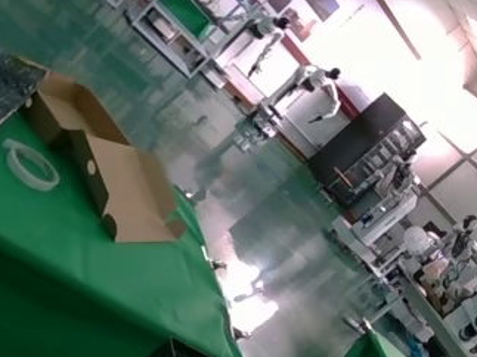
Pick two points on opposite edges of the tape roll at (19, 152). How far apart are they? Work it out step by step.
Physical span ≈ 10.4 cm
Edge pixels: (5, 140), (52, 187)
Span in pixels = √((52 − 5)² + (187 − 140)²) = 66 px
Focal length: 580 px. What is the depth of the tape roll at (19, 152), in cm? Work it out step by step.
Depth = focal length × physical span / span in pixels = 580 × 10.4 / 66 = 91.4 cm
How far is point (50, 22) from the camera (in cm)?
470.0
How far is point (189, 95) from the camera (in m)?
6.719
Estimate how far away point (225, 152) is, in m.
6.202
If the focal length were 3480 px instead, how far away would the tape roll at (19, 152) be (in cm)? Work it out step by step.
Depth = focal length × physical span / span in pixels = 3480 × 10.4 / 66 = 548.4 cm
